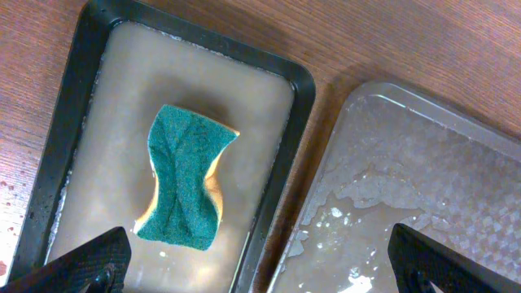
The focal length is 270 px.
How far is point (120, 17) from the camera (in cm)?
21.7
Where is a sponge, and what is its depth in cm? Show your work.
Pixel: (189, 139)
Edge pixels: (171, 243), (197, 114)
Size in the image = sqrt((197 - 171)**2 + (243 - 114)**2) = 132 px
Actual size ~ 11.3 cm
Distance from the camera = focal length * actual size / size in the image = 270 * 11.3 / 132 = 23.1 cm
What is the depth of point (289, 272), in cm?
28.3
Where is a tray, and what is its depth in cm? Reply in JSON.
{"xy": [106, 12], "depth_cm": 20.4}
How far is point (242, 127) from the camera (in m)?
0.26
